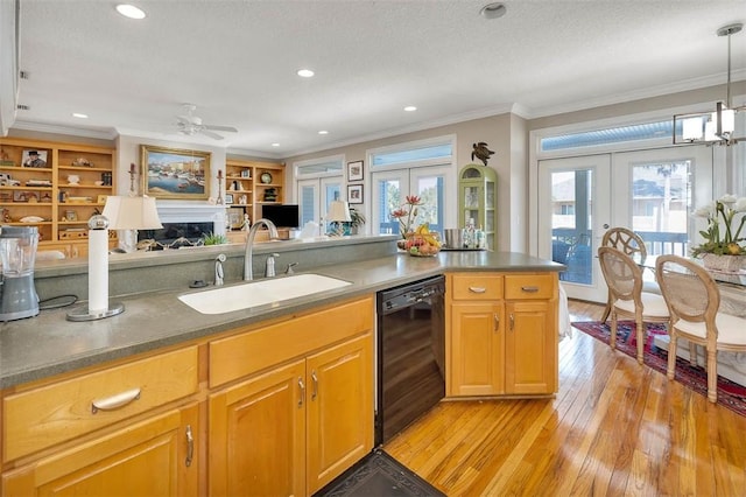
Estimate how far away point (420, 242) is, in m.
2.81
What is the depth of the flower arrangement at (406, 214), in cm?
310.0
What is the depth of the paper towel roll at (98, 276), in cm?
124.2
